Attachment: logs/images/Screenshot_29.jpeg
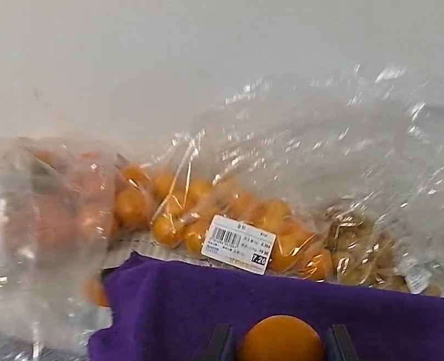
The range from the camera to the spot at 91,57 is 0.308 metres.
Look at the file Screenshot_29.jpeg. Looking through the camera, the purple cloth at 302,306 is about 0.234 metres away.
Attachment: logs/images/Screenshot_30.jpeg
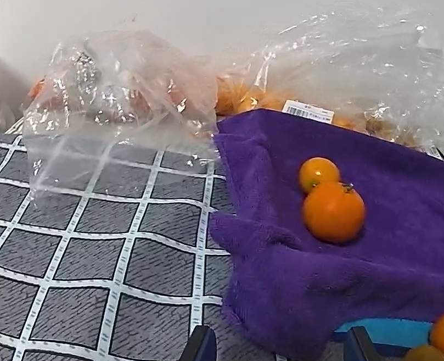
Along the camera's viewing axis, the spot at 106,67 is 0.296 metres out.
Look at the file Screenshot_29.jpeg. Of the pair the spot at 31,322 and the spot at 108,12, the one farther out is the spot at 108,12.
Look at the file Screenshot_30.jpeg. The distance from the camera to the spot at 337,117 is 0.390 metres.
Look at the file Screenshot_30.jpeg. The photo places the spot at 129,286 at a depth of 0.163 metres.
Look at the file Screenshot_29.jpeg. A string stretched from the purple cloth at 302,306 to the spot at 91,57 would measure 0.301 metres.
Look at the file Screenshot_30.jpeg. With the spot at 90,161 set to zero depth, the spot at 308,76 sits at 0.157 metres.
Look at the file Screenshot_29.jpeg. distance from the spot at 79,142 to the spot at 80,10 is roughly 0.134 metres
